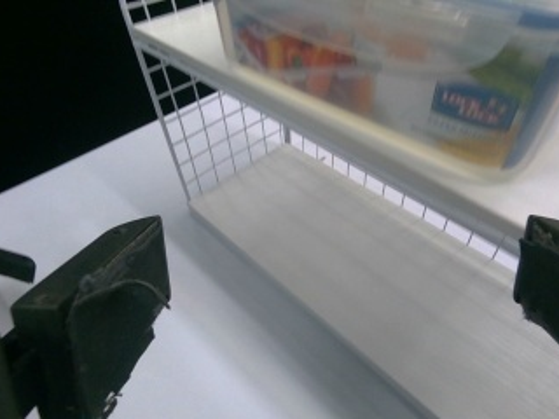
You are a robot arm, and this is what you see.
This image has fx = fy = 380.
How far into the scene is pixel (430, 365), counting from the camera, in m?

0.279 metres.

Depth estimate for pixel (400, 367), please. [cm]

28.1 centimetres.

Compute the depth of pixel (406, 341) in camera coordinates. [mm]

294 millimetres.

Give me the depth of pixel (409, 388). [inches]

10.6 inches.

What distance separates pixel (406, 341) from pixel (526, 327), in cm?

9.9 centimetres.

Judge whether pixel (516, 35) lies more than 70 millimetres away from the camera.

Yes.

